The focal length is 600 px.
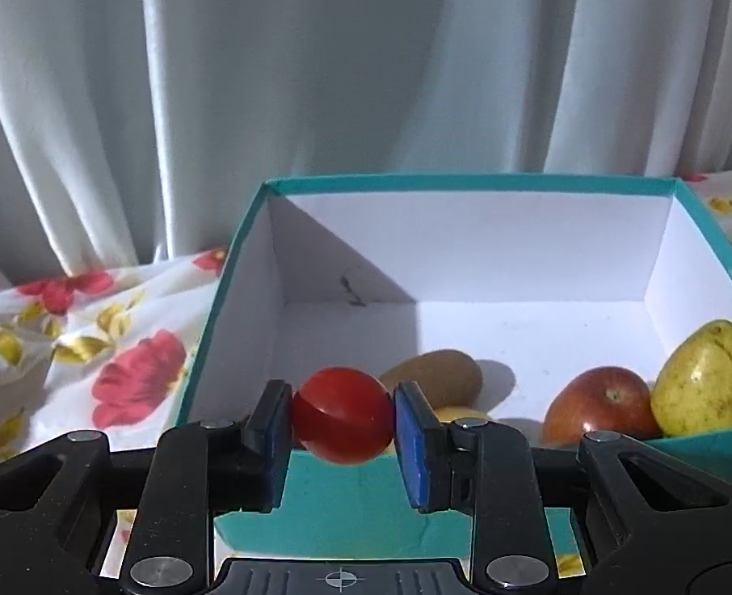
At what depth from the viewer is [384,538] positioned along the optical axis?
0.276m

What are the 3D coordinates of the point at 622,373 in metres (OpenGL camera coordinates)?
(0.142, -0.043, -0.312)

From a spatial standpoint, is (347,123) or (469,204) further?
(347,123)

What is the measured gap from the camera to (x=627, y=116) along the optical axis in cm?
50.2

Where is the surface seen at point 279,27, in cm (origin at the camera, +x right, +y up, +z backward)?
(-5.9, 18.8, -38.9)

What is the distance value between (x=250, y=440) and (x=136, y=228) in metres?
0.407

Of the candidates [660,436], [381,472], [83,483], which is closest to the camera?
[83,483]

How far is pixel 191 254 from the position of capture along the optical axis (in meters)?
0.490

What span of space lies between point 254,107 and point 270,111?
0.045ft

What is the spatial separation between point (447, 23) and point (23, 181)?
0.366 m

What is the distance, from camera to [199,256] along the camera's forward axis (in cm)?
48.5

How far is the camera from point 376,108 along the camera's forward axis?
18.32 inches

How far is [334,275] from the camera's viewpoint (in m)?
0.435

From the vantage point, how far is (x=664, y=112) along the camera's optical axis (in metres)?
0.507

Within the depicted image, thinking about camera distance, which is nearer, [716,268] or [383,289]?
[716,268]

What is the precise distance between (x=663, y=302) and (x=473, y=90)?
228 mm

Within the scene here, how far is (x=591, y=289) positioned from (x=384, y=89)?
221 millimetres

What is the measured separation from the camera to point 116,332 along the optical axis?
1.381ft

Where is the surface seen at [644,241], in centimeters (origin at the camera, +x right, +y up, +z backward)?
(19.8, 3.7, -39.6)

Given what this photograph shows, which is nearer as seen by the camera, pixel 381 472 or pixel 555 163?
pixel 381 472

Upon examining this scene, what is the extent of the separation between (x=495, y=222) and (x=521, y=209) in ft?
0.064

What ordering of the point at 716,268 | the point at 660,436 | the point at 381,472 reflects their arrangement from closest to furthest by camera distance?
the point at 381,472, the point at 660,436, the point at 716,268

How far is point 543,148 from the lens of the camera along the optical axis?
20.79 inches
